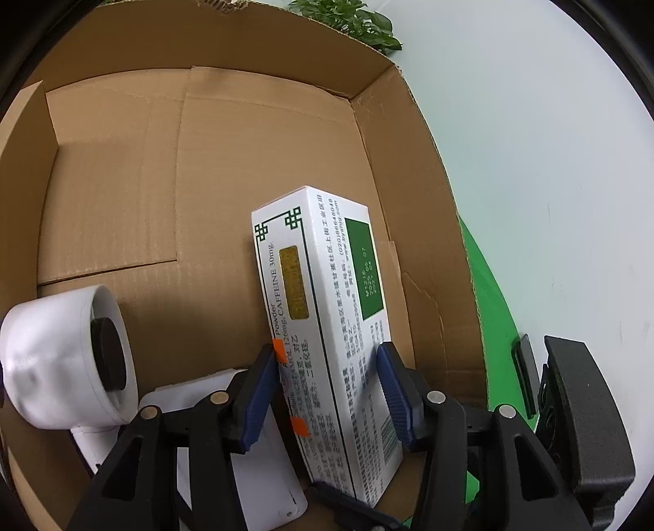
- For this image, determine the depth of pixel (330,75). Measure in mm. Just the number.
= 180
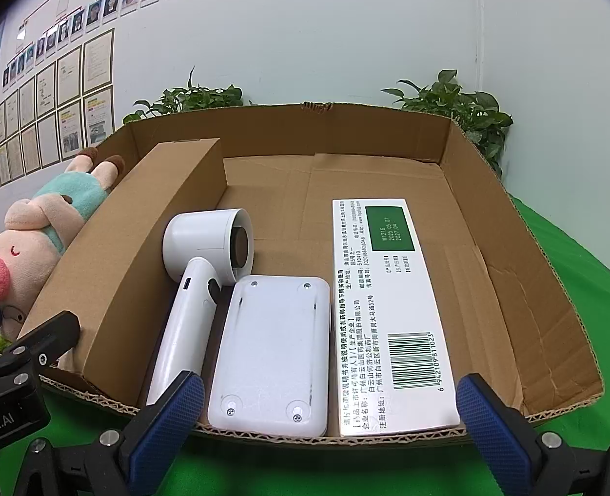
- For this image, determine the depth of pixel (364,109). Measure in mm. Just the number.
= 307
